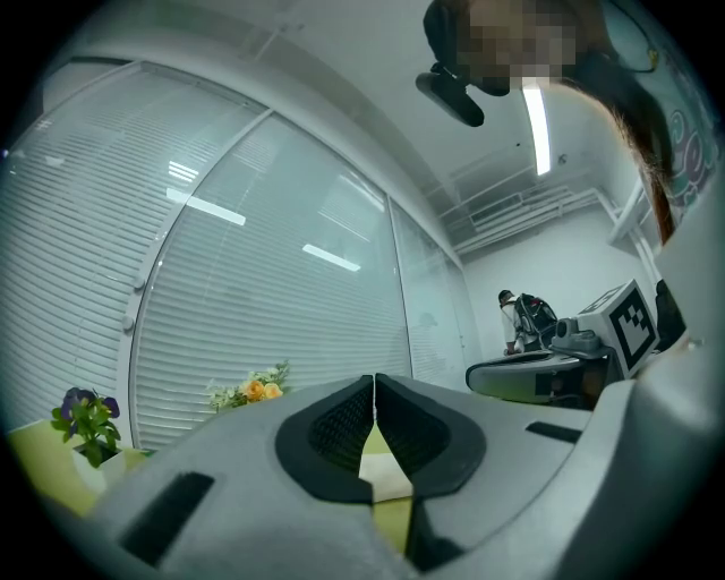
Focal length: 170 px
A string stretched from the spot at pixel (425, 320) to the spot at pixel (303, 269) would measure 0.88 m.
A string stretched from the spot at pixel (390, 259) to the spot at pixel (403, 321) would measure 0.38 m.
A string stretched from the spot at pixel (432, 167) to the spot at pixel (429, 266) would measure 1.54 m.
